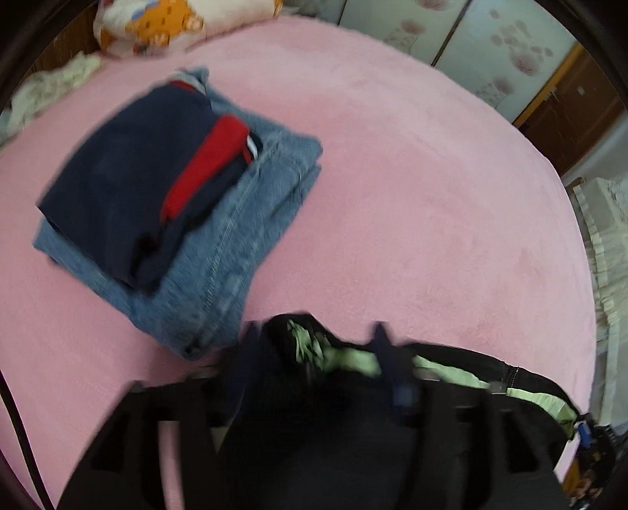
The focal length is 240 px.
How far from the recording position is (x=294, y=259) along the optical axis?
0.231 meters

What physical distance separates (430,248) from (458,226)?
0.080m

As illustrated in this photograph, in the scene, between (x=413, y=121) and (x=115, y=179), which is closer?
(x=115, y=179)

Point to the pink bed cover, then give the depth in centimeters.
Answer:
[412, 195], 30.3 centimeters

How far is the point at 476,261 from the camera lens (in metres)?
0.288

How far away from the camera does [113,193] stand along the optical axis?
0.129 m

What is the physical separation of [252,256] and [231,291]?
0.034 m

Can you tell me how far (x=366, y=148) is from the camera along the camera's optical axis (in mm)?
323

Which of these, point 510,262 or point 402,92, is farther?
point 402,92

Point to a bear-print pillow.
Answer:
(169, 19)

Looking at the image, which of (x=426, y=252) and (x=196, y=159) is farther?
(x=426, y=252)

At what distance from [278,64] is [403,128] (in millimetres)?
326

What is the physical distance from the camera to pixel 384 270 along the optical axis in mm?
247

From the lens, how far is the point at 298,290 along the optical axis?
0.220 metres

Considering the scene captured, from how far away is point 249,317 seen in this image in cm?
20.3

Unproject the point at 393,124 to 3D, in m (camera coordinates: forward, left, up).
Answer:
(0.375, -0.147, 0.262)

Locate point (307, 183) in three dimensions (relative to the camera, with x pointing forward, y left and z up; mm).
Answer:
(237, 7, 85)

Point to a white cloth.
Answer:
[47,86]

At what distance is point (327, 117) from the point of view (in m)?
0.337

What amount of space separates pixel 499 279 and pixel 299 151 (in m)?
0.331

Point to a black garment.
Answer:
[463, 359]
